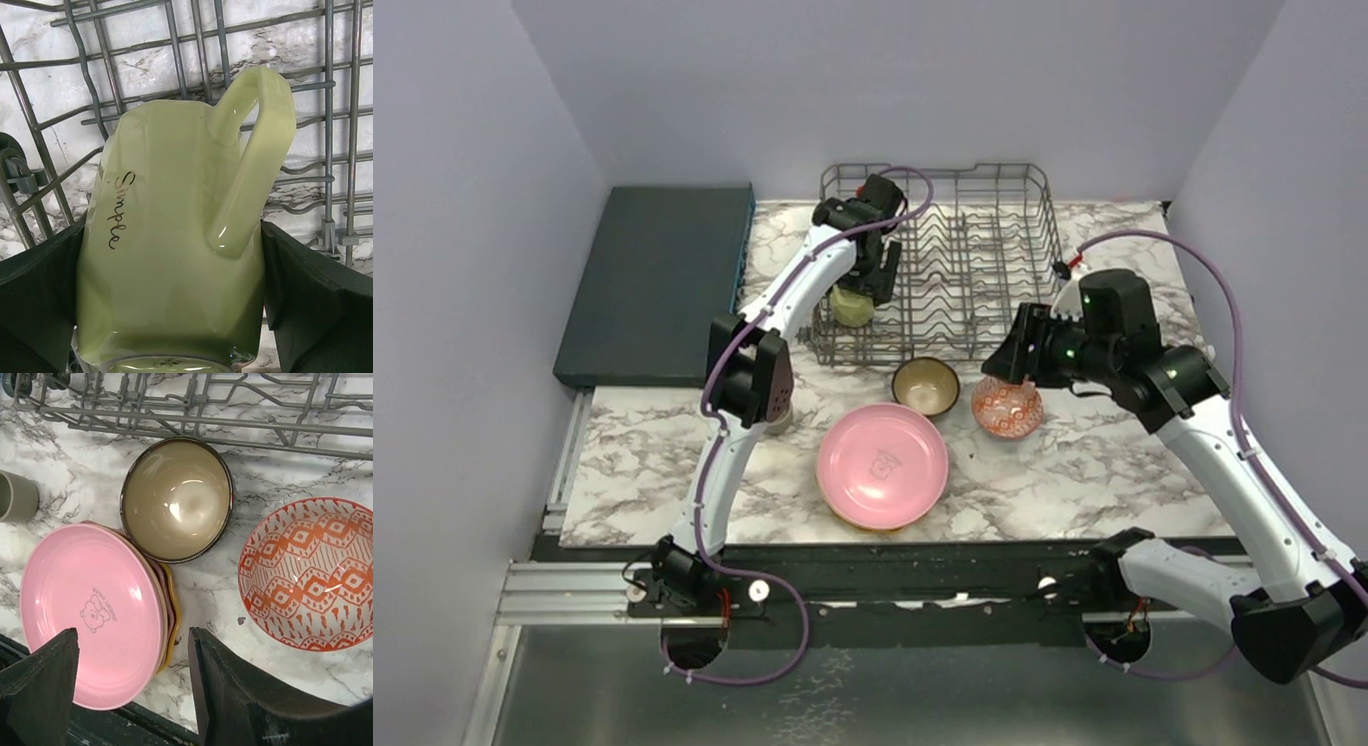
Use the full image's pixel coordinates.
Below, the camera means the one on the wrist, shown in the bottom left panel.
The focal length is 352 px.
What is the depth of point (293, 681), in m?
0.34
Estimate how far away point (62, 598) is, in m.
0.41
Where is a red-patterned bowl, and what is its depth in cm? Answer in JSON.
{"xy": [322, 574], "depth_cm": 30.7}
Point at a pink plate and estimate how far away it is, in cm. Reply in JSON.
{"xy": [94, 628], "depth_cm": 39.4}
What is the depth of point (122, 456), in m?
0.41
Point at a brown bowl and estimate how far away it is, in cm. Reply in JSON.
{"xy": [177, 498], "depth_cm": 36.4}
